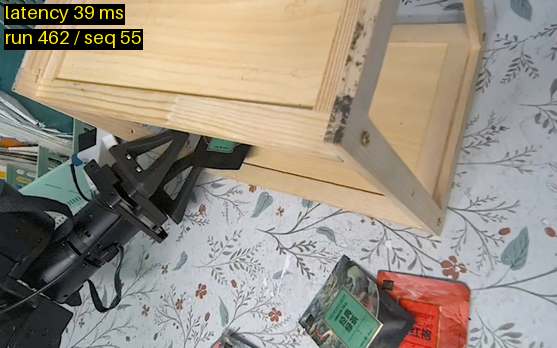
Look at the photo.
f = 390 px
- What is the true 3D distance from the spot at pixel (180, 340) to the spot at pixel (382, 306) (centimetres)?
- 24.9 cm
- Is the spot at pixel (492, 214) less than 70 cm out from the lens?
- Yes
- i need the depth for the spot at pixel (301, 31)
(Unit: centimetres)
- 20.5 cm
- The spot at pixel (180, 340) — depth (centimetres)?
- 46.3 cm
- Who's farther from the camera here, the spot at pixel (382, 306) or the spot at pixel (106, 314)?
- The spot at pixel (106, 314)
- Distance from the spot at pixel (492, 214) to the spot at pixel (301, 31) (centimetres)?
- 23.2 cm
